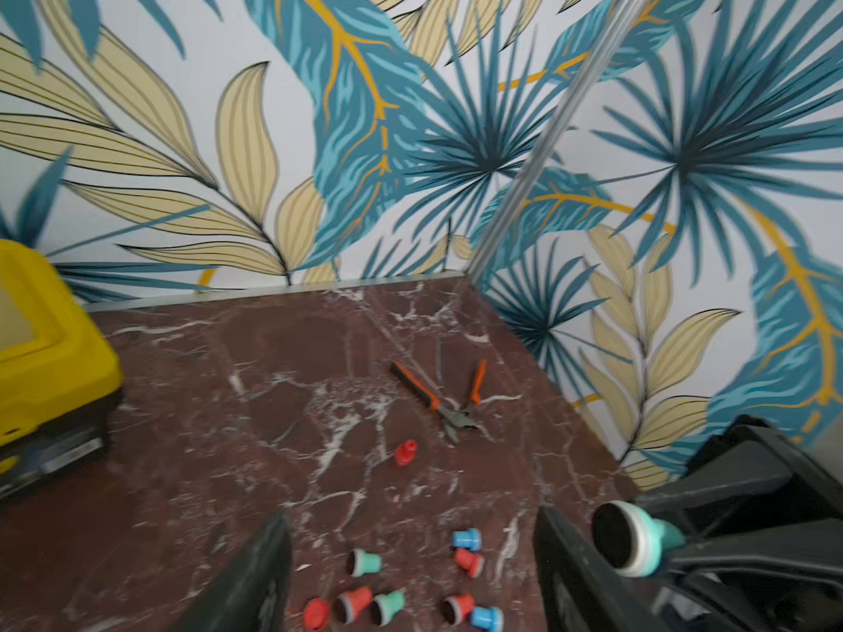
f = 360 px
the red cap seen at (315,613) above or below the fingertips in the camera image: below
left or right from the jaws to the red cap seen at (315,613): left
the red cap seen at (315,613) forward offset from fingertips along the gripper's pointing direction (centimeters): 14.8
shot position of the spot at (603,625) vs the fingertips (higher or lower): lower
